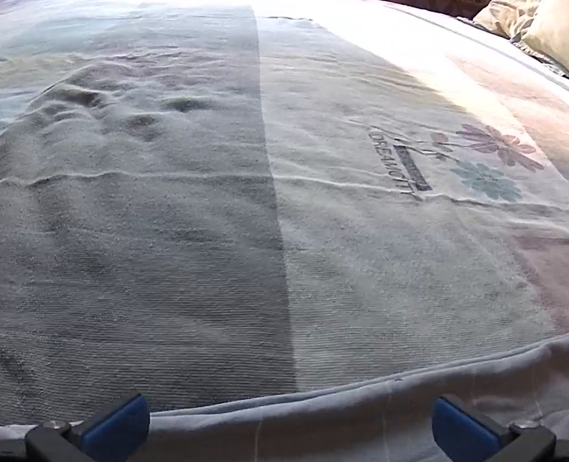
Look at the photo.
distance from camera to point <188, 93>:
42.0 cm
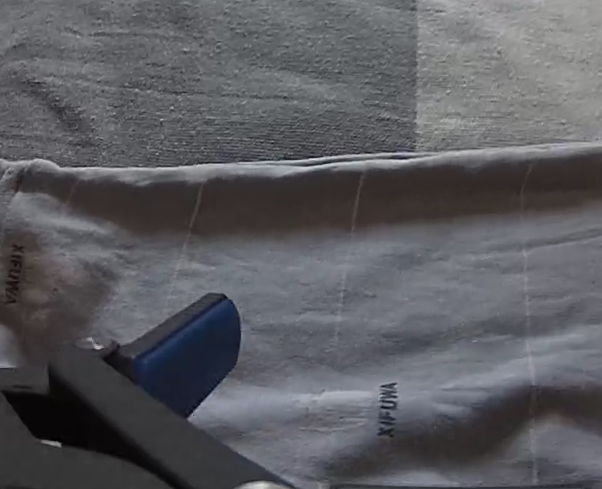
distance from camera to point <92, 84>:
26.3 cm
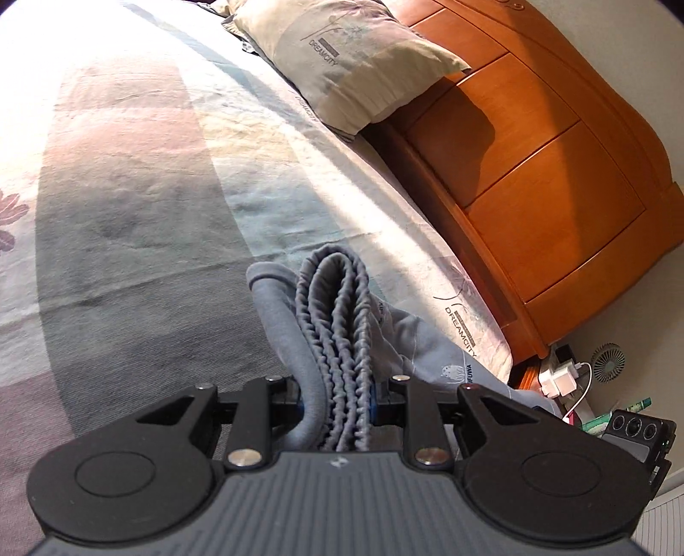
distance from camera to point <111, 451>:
5.1 cm
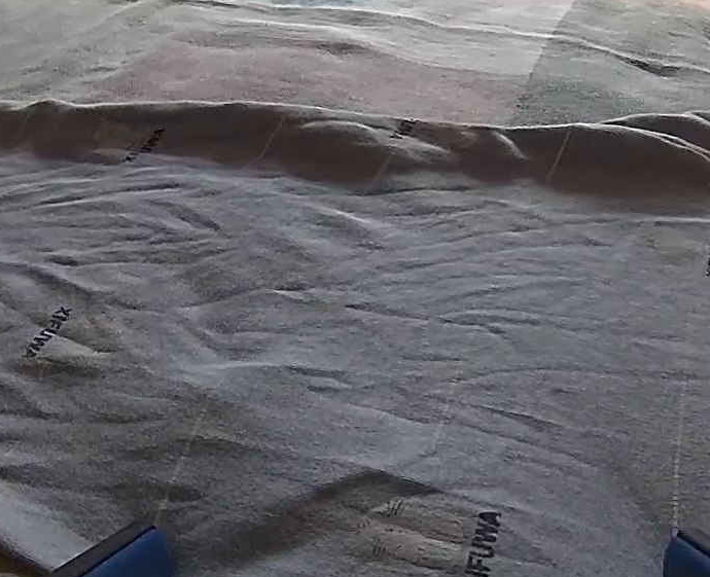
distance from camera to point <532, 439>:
16.5 cm
